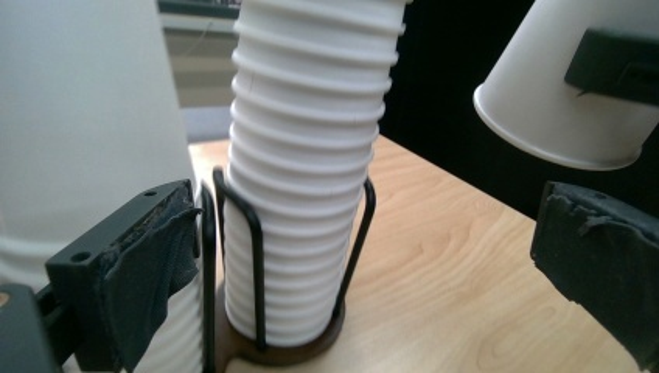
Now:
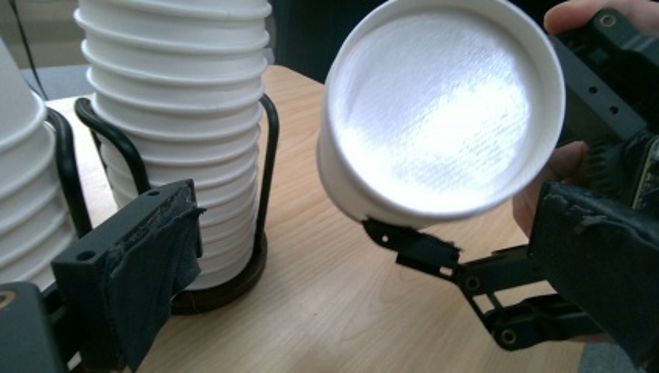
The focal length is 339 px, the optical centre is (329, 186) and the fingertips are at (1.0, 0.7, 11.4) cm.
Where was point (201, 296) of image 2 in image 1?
[281, 352]
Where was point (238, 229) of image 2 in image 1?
[324, 289]
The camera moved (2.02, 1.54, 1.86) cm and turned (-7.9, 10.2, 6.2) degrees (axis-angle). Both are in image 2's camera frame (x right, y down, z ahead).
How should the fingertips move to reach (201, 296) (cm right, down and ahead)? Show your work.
Same point in image 1: (281, 352)
Lens distortion: small
Corrected for the turn = (281, 352) rotated by (7.9, -10.2, -6.2) degrees = (238, 309)
Disparity in x = 238 - 201 = 37 px
Pixels from centre = 238 - 329 = -91 px
Depth = (focal length · move right - pixels from centre · move ahead) / disparity = (339 · 2.02 - (-91) · 1.86) / 37 = (684.78 - (-169.26)) / 37 = 854.04 / 37 = 23.1 cm
Right of the camera = (x - centre x) · depth / focal length = (201 - 329) · 23.1 / 339 = -8.7 cm
Down from the camera = (y - centre y) · depth / focal length = (296 - 186) · 23.1 / 339 = 7.5 cm
From the fingertips = (right, down, depth) - fingertips = (-8.7, 7.5, 23.1) - (1.0, 0.7, 11.4) = (-9.7, 6.8, 11.7) cm
Between the fingers? no
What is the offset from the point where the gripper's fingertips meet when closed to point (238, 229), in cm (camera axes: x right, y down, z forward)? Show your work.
Same point in image 1: (324, 289)
Lens distortion: small
Corrected for the turn = (324, 289) rotated by (7.9, -10.2, -6.2) degrees = (273, 244)
Disparity in x = 273 - 238 = 35 px
Pixels from centre = 273 - 329 = -56 px
Depth = (focal length · move right - pixels from centre · move ahead) / disparity = (339 · 2.02 - (-56) · 1.86) / 35 = (684.78 - (-104.16)) / 35 = 788.94 / 35 = 22.5 cm
Right of the camera = (x - centre x) · depth / focal length = (238 - 329) · 22.5 / 339 = -6.0 cm
Down from the camera = (y - centre y) · depth / focal length = (229 - 186) · 22.5 / 339 = 2.9 cm
From the fingertips = (right, down, depth) - fingertips = (-6.0, 2.9, 22.5) - (1.0, 0.7, 11.4) = (-7.0, 2.2, 11.1) cm
Between the fingers? no
